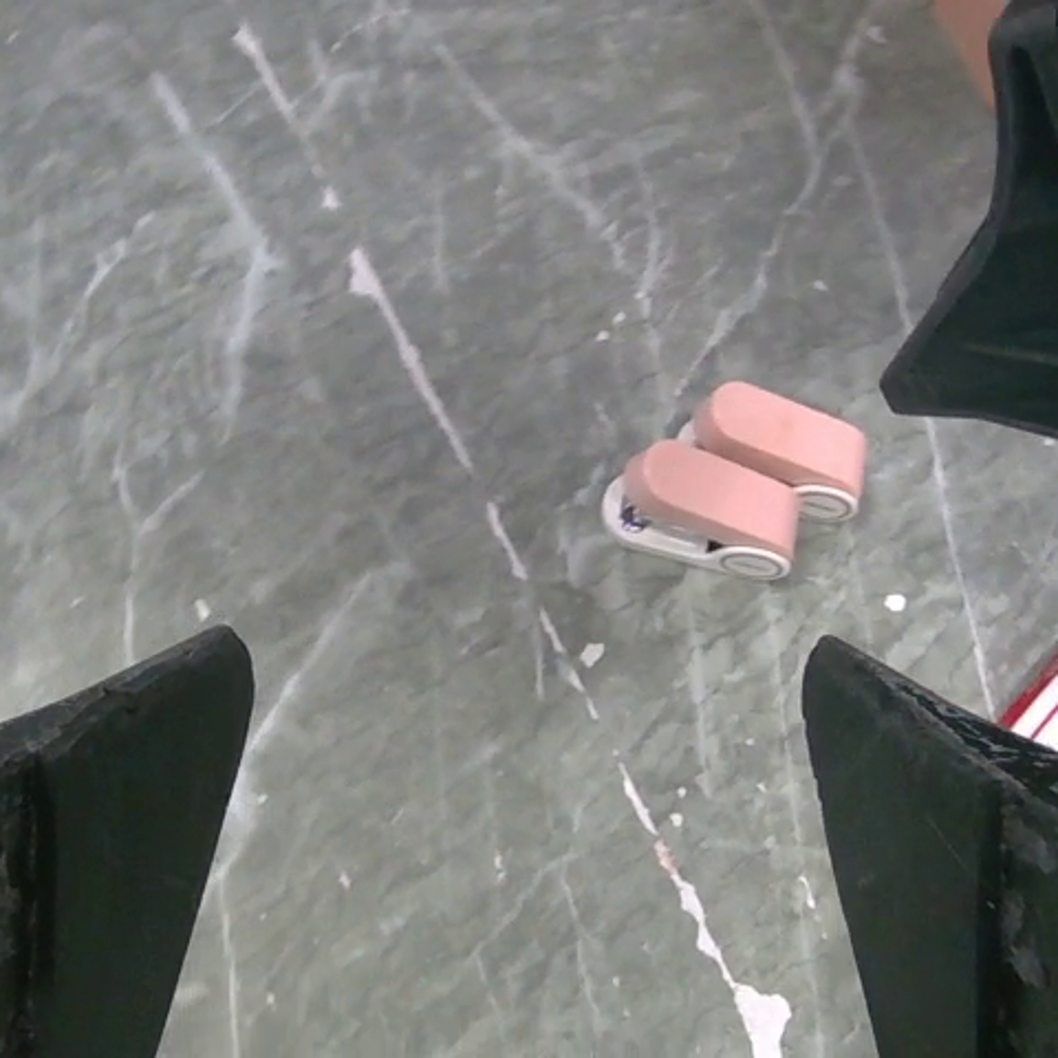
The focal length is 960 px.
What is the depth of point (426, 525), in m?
0.329
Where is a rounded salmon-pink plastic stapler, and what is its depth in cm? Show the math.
Position in the image: (697, 508)
Endpoints: (614, 480), (794, 540)
Size in the image = sqrt((794 - 614)**2 + (540 - 480)**2) = 190 px
Actual size ~ 6.2 cm
Distance = focal length * actual size / size in the image = 960 * 6.2 / 190 = 31.3 cm
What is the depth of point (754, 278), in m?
0.378
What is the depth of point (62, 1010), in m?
0.093
